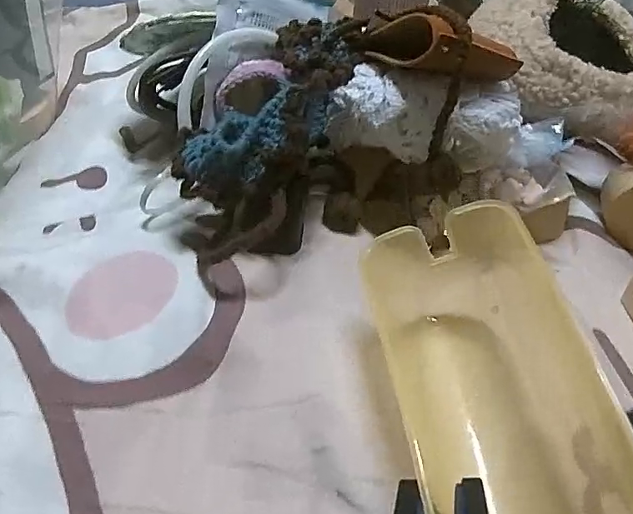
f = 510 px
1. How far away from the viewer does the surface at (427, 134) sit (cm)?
19 cm
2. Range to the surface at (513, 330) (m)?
0.13 m
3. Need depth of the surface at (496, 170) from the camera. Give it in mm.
201 mm
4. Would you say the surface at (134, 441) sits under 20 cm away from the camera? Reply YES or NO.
YES
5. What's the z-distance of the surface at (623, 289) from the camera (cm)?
20 cm
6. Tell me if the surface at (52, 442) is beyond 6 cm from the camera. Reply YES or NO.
YES
